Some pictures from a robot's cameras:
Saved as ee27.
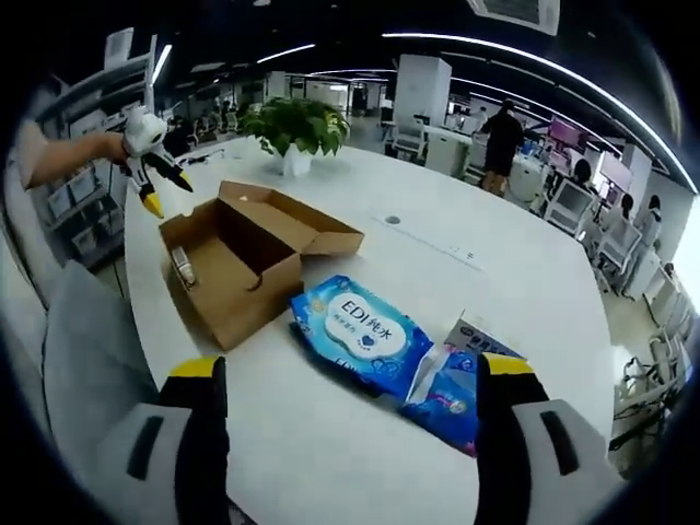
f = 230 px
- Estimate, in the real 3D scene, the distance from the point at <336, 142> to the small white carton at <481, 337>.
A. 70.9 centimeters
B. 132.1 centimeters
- A.
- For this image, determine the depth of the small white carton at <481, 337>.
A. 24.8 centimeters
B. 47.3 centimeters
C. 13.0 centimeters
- A.
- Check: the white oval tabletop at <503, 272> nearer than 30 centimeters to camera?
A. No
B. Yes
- A.
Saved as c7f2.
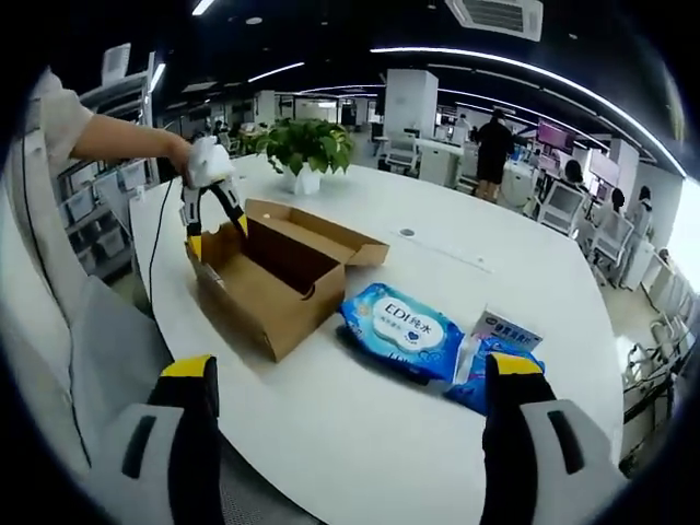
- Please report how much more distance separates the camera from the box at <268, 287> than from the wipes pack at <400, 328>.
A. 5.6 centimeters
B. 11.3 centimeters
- B.
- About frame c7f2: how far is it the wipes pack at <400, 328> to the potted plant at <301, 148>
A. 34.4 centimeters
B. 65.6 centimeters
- B.
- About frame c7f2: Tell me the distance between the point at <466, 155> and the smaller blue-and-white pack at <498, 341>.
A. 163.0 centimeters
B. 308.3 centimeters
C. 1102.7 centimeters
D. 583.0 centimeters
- B.
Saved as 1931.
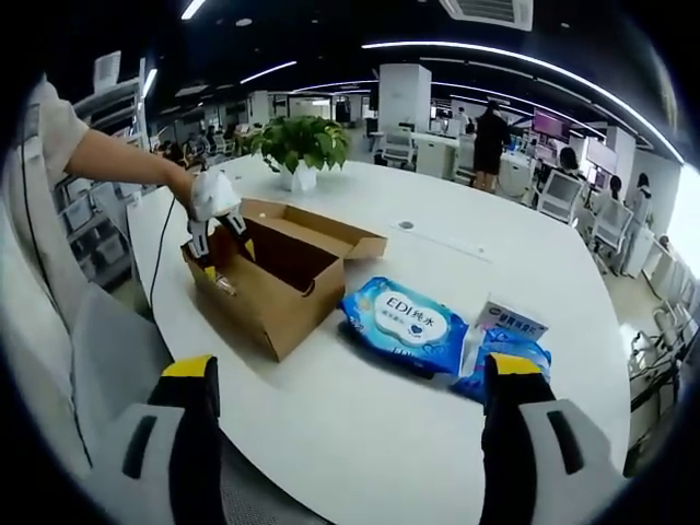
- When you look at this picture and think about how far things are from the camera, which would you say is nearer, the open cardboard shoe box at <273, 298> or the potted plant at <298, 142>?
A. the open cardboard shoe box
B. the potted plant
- A.
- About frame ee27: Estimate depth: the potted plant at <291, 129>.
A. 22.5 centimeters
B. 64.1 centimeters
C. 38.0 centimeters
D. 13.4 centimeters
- B.
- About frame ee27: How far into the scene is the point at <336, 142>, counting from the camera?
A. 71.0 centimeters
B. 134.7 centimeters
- A.
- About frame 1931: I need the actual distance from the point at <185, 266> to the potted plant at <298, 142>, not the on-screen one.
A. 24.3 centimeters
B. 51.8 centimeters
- B.
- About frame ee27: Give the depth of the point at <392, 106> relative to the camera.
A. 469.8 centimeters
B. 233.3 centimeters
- A.
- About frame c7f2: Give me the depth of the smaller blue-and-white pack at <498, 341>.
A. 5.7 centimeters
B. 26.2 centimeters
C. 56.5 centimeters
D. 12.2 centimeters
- B.
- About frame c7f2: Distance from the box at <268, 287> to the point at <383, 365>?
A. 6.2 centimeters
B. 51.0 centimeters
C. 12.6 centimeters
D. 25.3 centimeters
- D.
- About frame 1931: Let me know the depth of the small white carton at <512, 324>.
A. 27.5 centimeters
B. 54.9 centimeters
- A.
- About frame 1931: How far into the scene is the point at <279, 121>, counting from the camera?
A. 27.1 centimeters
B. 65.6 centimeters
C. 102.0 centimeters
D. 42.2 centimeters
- B.
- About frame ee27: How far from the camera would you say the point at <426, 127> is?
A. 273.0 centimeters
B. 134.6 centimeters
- A.
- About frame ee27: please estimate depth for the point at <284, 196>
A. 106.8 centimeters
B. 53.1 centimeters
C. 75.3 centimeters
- B.
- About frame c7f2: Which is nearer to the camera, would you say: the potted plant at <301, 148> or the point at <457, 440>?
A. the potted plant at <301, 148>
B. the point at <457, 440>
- B.
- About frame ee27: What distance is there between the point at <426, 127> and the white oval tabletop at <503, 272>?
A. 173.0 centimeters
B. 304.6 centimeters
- B.
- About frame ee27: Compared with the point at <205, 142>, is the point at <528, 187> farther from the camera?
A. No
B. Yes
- A.
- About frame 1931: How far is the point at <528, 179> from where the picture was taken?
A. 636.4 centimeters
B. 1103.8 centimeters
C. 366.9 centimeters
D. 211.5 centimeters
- D.
